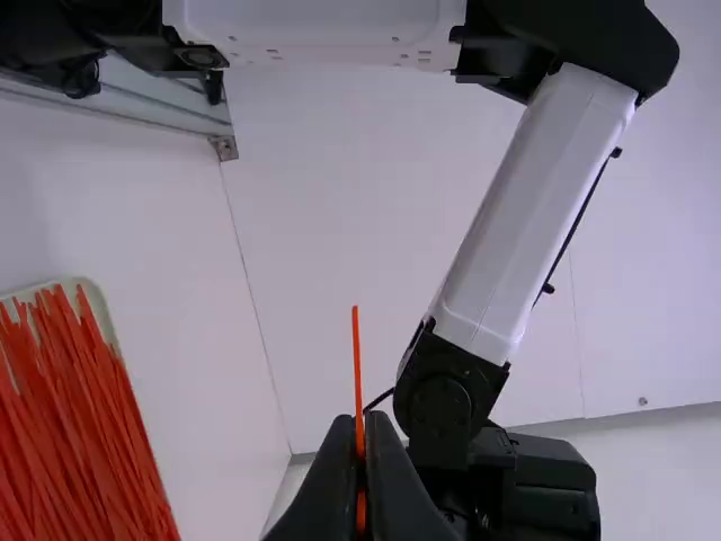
Estimate how far from the lens point <58, 95> is. Measure in millimetres.
397
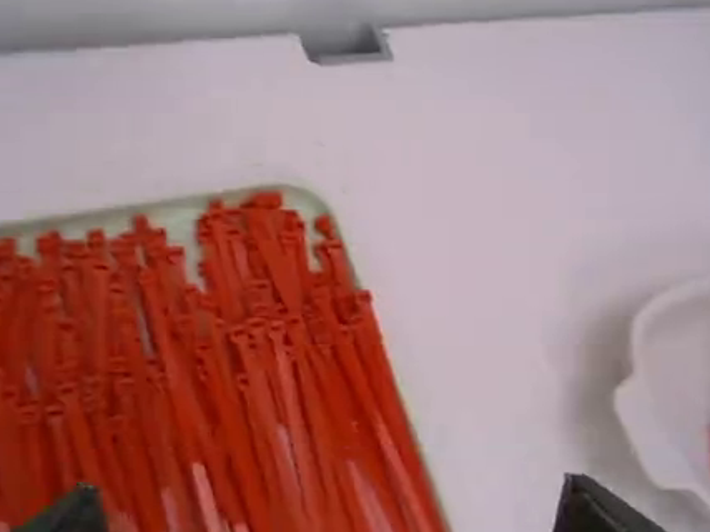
Estimate how far from the lens point <57, 359> is. Measure in millimetres.
304
